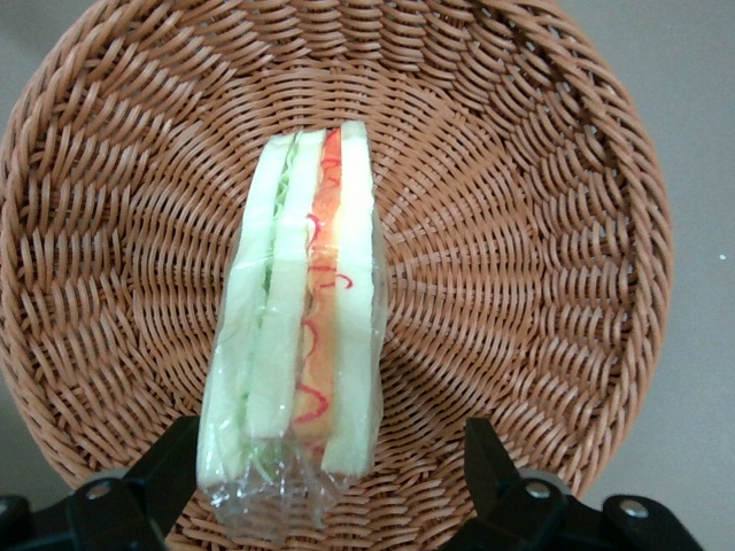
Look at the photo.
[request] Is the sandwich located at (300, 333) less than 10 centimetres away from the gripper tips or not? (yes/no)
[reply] yes
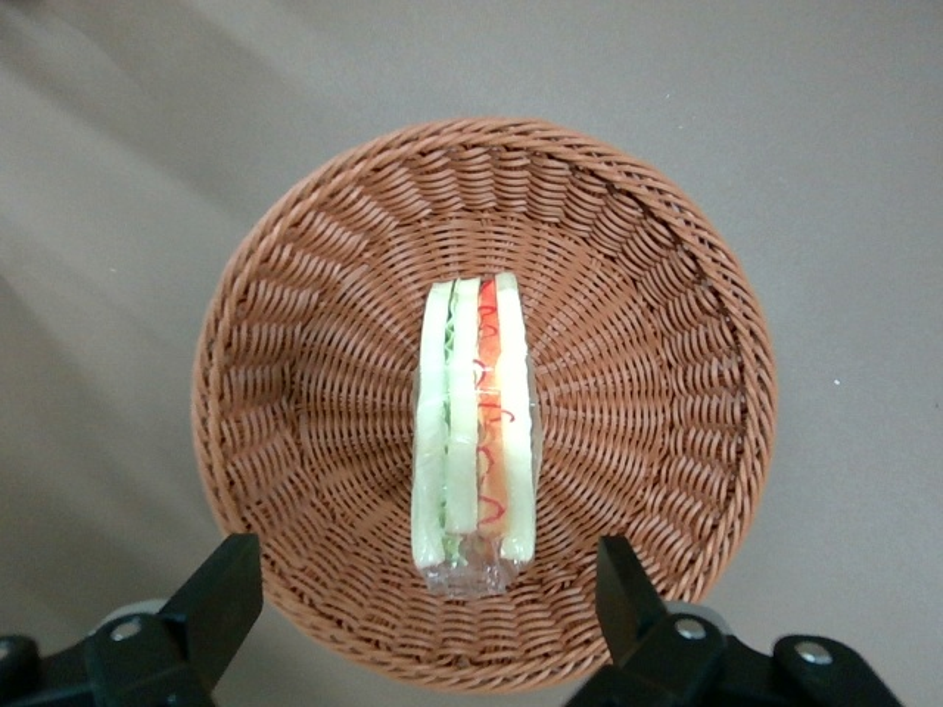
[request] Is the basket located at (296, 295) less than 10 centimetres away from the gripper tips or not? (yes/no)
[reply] no
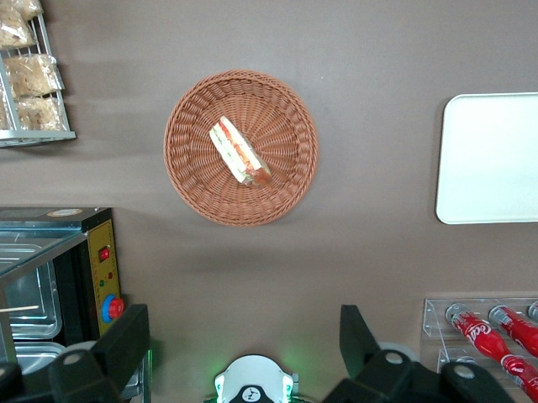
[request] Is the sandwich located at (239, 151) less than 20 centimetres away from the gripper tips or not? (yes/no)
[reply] no
